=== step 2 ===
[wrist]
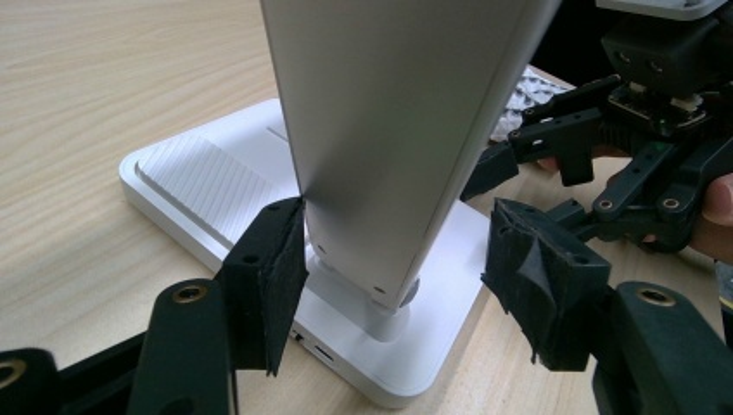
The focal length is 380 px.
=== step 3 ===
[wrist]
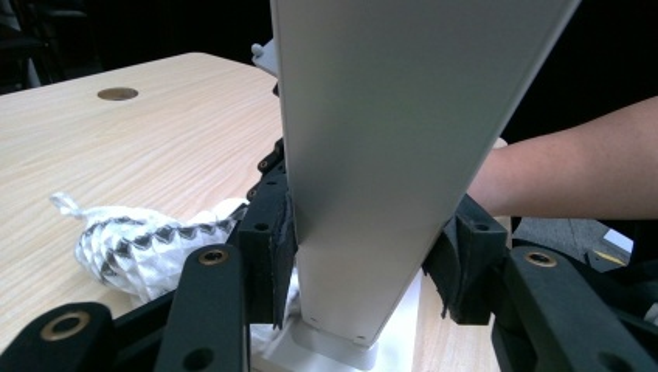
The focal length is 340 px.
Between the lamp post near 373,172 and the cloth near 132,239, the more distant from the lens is the cloth.
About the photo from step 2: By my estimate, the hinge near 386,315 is 5.6 inches from the camera.
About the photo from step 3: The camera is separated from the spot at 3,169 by 11.7 inches.
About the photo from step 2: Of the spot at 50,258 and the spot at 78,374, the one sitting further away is the spot at 50,258.
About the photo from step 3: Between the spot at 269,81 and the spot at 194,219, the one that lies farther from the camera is the spot at 269,81.
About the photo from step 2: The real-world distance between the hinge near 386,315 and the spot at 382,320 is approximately 0.1 inches.
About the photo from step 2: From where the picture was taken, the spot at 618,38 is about 7.0 inches away.
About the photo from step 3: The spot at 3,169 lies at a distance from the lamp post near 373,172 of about 14.8 inches.
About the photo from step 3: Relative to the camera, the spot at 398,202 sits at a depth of 3.0 inches.
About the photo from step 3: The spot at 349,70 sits 2.2 inches from the camera.
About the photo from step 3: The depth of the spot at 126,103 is 17.3 inches.
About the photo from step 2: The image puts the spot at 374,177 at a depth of 3.1 inches.
